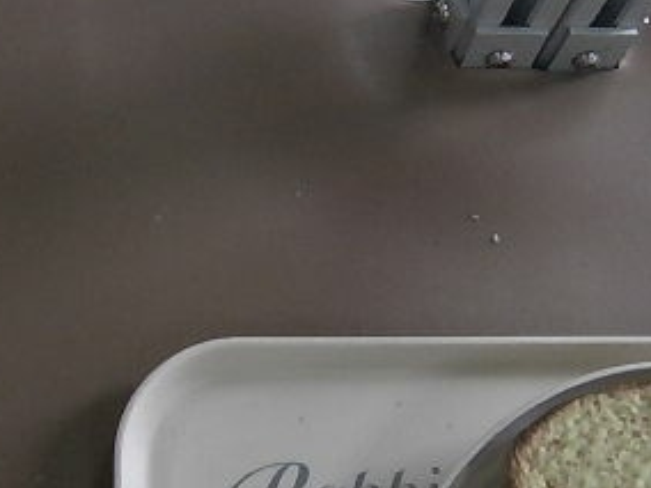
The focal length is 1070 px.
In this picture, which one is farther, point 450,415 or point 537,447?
point 450,415

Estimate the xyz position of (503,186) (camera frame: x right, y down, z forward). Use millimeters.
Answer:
(61, -20, 366)

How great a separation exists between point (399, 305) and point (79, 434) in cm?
10.6

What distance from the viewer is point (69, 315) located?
325mm

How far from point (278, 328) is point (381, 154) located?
7.3 centimetres

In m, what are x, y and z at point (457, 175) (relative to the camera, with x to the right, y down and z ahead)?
(0.045, -0.024, 0.365)

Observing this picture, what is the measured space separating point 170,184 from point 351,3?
0.098m

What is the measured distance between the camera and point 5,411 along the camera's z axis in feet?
1.021

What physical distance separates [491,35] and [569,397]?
0.426ft

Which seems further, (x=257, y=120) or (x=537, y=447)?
(x=257, y=120)

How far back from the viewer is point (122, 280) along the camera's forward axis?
33.2cm

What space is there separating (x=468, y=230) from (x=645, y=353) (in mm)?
71

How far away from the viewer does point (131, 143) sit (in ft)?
1.150

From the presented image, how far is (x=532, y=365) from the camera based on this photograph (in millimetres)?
339

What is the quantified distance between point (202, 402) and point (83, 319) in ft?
0.145

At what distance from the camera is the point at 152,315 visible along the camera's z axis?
329mm

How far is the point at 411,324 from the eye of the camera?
341 millimetres

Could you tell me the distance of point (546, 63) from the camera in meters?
0.384

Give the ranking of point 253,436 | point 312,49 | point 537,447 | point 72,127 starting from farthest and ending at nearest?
point 312,49, point 72,127, point 253,436, point 537,447

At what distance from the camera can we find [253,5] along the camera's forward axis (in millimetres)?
379

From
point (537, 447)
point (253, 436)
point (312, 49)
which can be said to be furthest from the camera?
point (312, 49)

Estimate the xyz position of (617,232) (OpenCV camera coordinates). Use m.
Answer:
(0.101, -0.004, 0.366)

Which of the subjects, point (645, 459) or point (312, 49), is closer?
point (645, 459)
